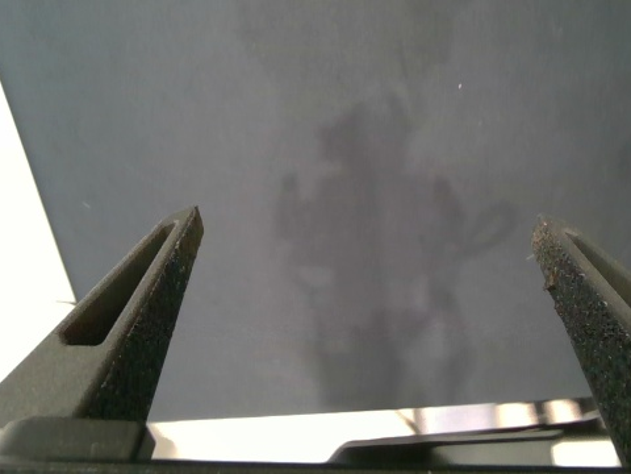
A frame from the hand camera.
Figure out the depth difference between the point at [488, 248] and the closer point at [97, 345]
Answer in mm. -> about 237 mm
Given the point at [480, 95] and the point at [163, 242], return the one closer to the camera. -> the point at [163, 242]
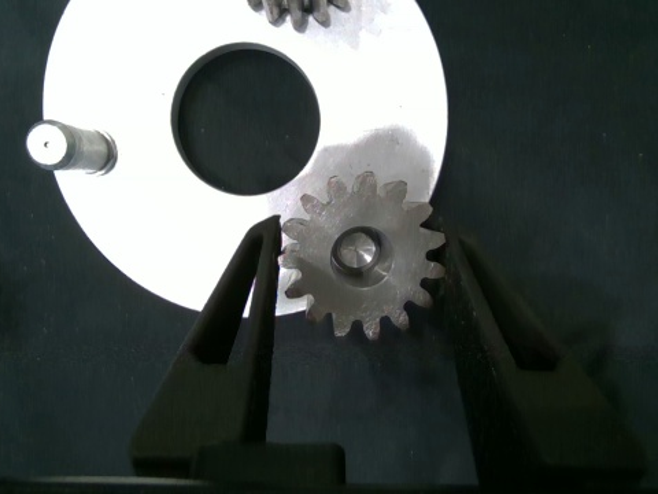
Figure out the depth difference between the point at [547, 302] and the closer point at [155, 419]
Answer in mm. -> about 103 mm
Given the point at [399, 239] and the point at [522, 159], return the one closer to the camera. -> the point at [399, 239]
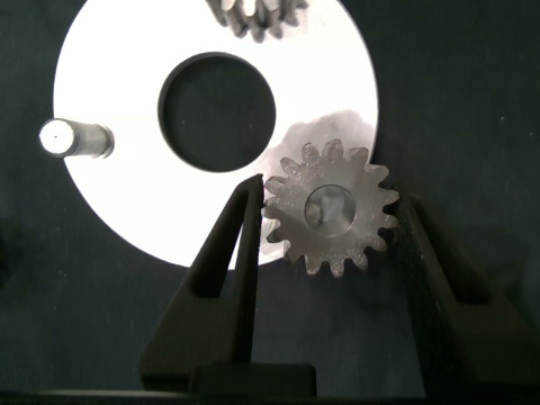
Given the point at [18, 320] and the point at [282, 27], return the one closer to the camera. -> the point at [282, 27]
